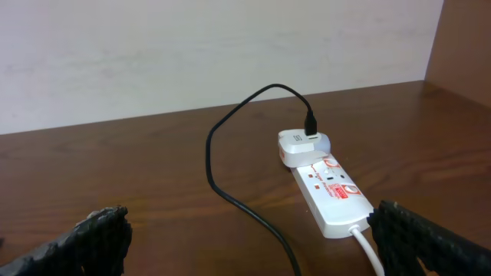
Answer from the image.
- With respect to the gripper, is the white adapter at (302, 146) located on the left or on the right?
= right
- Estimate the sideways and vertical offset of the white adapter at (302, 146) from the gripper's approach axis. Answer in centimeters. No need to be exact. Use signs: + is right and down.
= [8, 8]
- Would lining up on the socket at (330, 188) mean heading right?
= Yes
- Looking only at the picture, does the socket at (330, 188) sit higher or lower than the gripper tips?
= Higher
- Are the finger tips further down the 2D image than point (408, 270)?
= No
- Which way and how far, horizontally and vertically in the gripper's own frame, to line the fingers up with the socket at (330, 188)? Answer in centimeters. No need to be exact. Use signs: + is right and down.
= [11, 11]
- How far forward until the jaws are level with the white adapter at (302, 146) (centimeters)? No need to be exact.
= 23
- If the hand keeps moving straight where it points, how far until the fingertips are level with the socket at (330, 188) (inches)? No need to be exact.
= 7
